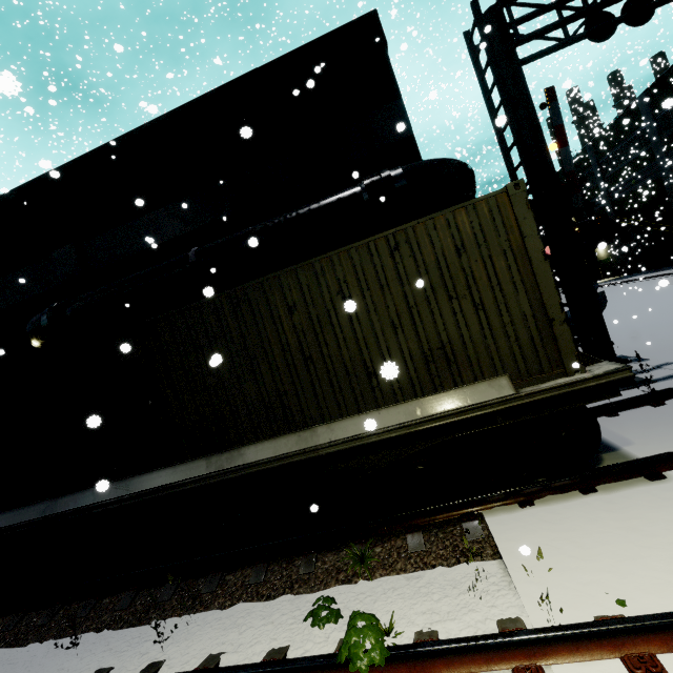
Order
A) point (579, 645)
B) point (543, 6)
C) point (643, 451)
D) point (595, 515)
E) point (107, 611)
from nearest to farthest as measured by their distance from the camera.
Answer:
point (579, 645) → point (595, 515) → point (643, 451) → point (107, 611) → point (543, 6)

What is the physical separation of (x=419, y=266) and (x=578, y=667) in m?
4.12

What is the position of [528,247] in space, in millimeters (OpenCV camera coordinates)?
(2511, -1162, 4402)

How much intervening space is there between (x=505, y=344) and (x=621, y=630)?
9.68 feet

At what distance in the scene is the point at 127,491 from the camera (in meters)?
5.51

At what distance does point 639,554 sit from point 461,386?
232 centimetres

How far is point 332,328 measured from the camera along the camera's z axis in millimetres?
4973

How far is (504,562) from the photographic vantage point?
381 centimetres

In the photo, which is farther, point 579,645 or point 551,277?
point 551,277

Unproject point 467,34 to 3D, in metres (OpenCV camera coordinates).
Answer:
(3.15, -7.28, 8.10)

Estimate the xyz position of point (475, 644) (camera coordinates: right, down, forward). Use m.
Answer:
(1.11, 2.45, 2.68)

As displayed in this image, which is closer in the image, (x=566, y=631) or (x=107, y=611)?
(x=566, y=631)

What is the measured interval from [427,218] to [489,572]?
437cm

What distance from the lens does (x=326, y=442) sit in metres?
4.86

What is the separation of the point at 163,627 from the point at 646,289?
30.7m

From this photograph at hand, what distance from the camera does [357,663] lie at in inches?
105

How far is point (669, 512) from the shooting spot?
359 centimetres

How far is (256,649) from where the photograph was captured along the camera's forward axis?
3.56m

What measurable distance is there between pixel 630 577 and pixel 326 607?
298 centimetres

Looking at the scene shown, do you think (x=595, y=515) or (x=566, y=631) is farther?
(x=595, y=515)

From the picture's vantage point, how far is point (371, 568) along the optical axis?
436 cm

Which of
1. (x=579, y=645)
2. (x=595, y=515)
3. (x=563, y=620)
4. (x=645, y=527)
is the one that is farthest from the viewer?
(x=595, y=515)

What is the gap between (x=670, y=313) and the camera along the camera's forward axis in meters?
13.8
